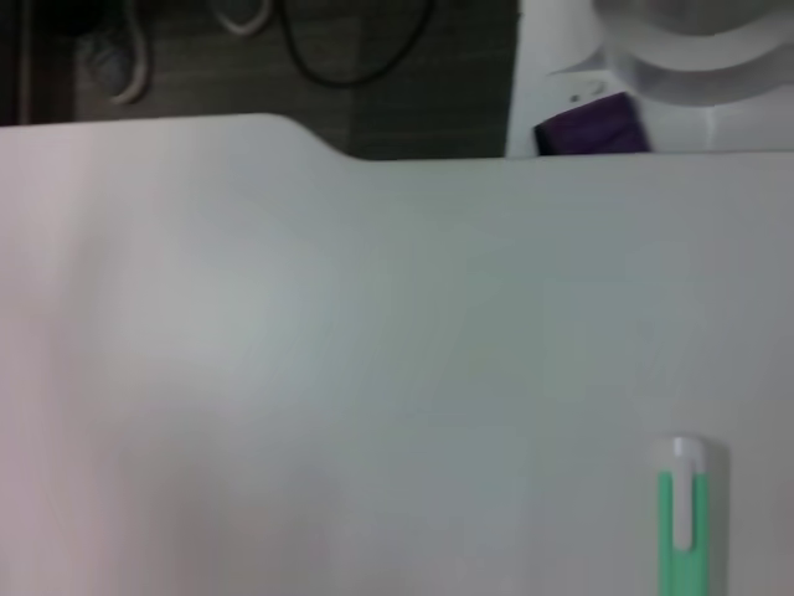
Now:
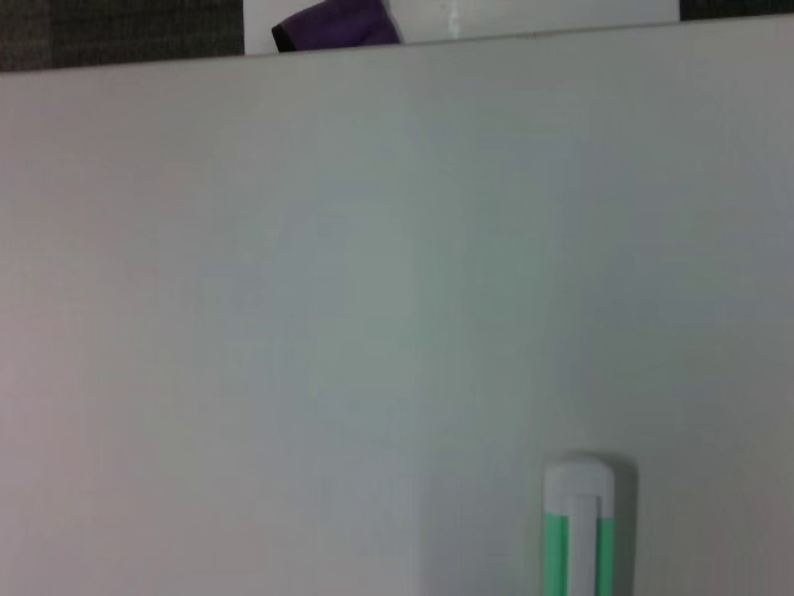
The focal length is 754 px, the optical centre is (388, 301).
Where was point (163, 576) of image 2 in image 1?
[422, 478]
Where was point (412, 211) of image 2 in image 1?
[615, 260]
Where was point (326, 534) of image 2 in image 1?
[531, 468]
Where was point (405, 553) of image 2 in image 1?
[584, 489]
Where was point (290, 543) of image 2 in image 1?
[507, 470]
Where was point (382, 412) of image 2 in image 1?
[579, 392]
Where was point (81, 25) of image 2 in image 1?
[375, 118]
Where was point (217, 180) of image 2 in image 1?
[488, 230]
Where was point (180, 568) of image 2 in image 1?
[433, 475]
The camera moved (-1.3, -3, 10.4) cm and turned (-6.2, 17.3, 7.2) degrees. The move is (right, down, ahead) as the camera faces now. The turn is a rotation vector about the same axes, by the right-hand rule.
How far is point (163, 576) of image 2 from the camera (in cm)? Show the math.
Same point in image 1: (422, 478)
Lens distortion: small
With the camera's turn undone = (422, 478) rotated by (6.2, -17.3, -7.2) degrees = (209, 406)
Shift in y = 406 - 576 = -170 px
Pixels from centre = 406 - 301 = 105 px
Depth = (focal length × move down - pixels from centre × move ahead) / shift = (754 × (-3) - 105 × 10.4) / (-170) = (-2262 - 1092) / (-170) = -3354 / (-170) = 19.7 cm
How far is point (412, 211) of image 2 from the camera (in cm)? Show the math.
Same point in image 1: (615, 260)
Lens distortion: small
With the camera's turn undone = (615, 260) rotated by (6.2, -17.3, -7.2) degrees = (371, 167)
Shift in y = 167 - 211 = -44 px
Pixels from centre = 167 - 301 = -134 px
Depth = (focal length × move down - pixels from centre × move ahead) / shift = (754 × (-3) - (-134) × 10.4) / (-44) = (-2262 - (-1393.6)) / (-44) = -868.4 / (-44) = 19.7 cm
